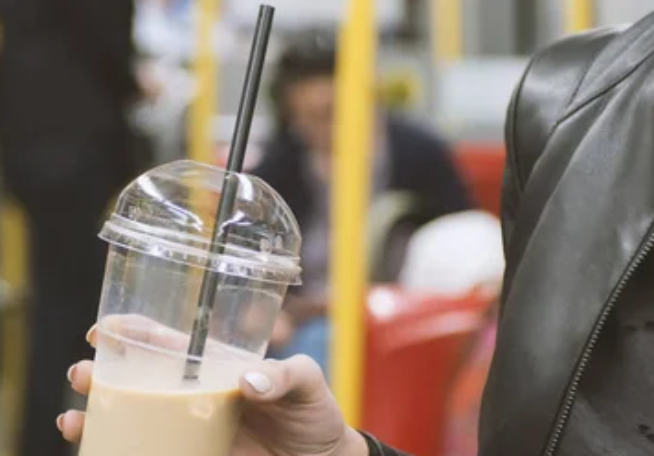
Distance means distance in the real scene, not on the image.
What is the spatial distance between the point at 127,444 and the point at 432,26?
4.02 metres

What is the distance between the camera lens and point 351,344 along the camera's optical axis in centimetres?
262

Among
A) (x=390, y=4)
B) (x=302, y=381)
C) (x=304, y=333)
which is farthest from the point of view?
(x=390, y=4)

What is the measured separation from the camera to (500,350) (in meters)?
1.11

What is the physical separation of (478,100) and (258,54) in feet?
13.2

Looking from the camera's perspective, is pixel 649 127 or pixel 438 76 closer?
pixel 649 127

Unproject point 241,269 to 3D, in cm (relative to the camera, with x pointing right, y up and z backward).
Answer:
(-6, -3, -102)

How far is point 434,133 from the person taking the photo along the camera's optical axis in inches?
154

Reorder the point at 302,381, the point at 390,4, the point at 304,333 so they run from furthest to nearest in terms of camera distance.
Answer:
the point at 390,4 > the point at 304,333 > the point at 302,381

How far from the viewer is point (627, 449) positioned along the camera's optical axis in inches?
39.3

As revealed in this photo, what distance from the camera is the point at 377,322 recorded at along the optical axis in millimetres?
2700

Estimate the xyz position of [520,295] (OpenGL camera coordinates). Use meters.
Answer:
(0.14, -0.05, -1.10)

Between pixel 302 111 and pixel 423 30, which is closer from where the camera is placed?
pixel 302 111

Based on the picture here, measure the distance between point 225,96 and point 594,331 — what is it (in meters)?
4.77

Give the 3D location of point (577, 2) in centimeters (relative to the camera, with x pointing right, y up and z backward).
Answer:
(45, 41, -283)

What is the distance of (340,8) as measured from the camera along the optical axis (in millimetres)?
3895

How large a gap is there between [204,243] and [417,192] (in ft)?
9.10

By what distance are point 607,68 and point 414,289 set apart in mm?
1992

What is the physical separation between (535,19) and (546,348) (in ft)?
13.5

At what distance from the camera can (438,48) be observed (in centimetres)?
513

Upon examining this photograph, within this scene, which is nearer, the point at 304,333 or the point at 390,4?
the point at 304,333

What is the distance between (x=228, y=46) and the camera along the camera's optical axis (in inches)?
225

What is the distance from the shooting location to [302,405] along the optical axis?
1047 millimetres
